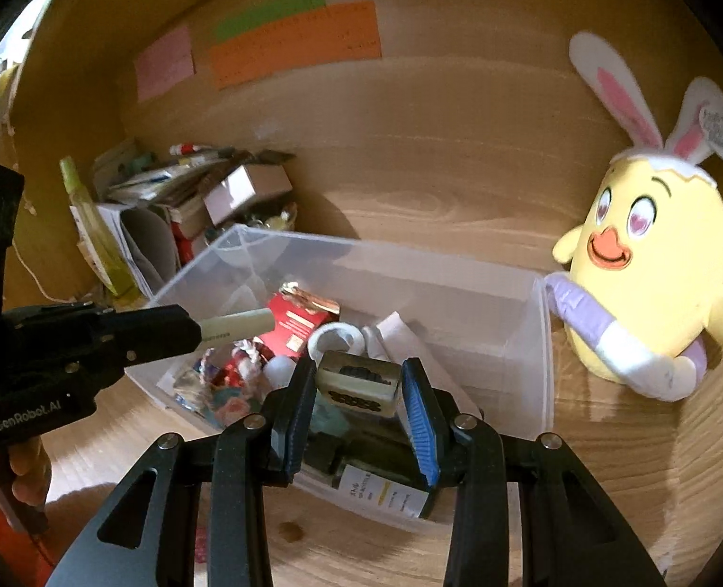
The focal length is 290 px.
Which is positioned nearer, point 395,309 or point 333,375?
point 333,375

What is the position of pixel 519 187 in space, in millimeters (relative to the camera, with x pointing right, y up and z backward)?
(151, 101, -237)

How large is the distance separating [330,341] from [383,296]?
5.7cm

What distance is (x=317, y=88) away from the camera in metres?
0.237

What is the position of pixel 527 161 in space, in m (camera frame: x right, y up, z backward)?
(0.152, 0.121, -0.218)

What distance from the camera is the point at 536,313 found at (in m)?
0.154

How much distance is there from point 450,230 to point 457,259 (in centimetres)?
12.0

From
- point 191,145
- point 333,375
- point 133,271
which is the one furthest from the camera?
point 191,145

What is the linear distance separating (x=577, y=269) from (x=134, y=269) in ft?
1.408

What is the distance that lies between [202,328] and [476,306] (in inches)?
7.12

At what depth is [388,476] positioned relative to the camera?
0.383ft

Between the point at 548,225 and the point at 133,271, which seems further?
the point at 133,271

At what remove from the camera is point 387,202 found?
300 millimetres

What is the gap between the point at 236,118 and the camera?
11.10 inches

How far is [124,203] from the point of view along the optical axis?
0.742ft

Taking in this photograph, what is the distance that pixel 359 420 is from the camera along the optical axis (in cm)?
15.3

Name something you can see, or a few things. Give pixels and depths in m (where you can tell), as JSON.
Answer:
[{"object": "small padlock-like block", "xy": [359, 382], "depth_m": 0.112}, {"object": "plush chick", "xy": [654, 273]}]

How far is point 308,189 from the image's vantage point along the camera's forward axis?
1.046 feet
